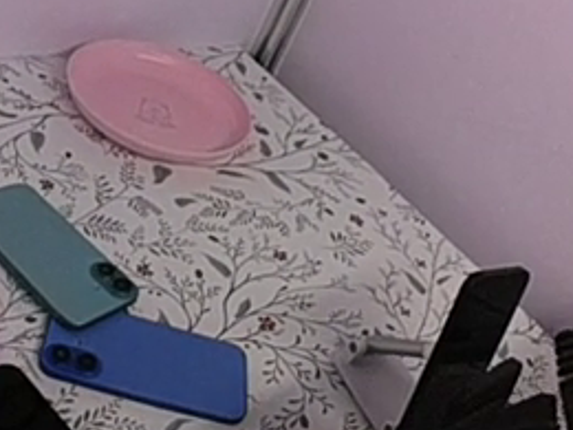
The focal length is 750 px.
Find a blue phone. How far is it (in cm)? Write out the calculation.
Pixel: (161, 364)
Opposite edges: (49, 334), (244, 388)
Size in pixels = sqrt((244 - 49)**2 + (388 - 334)**2) = 202 px
True size ~ 14.2 cm
Distance = focal length * true size / size in pixels = 750 * 14.2 / 202 = 52.7 cm
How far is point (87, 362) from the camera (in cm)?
47.4
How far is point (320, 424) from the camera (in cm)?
52.9
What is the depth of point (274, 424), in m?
0.511
